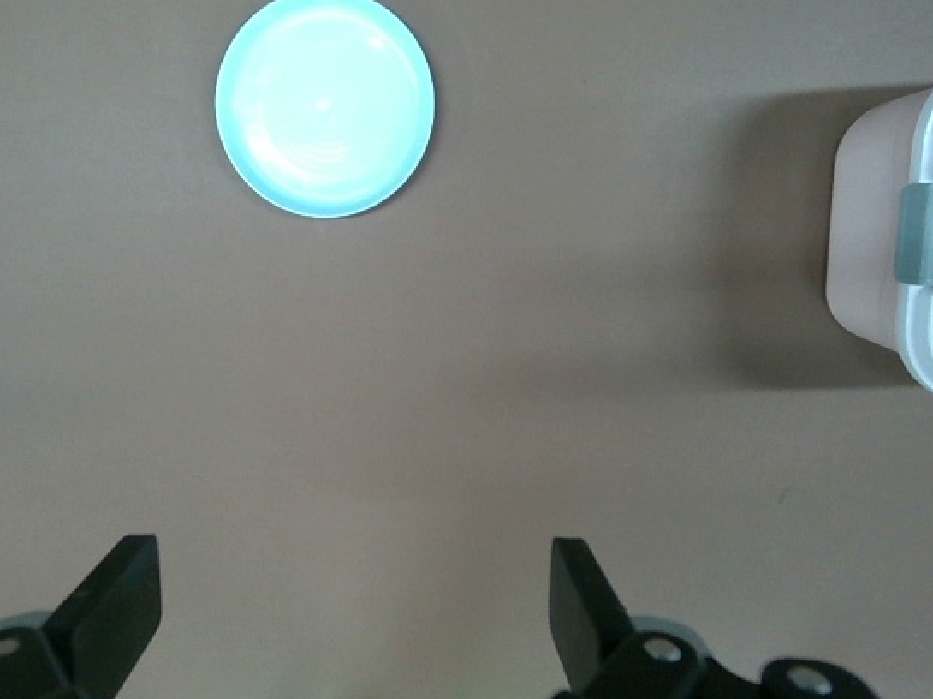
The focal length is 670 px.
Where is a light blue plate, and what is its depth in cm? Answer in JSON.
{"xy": [326, 101], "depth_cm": 56.8}
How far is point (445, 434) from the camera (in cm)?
62.0
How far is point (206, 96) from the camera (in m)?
0.58
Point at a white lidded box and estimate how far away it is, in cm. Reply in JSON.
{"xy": [887, 240], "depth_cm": 47.1}
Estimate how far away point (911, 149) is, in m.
0.43
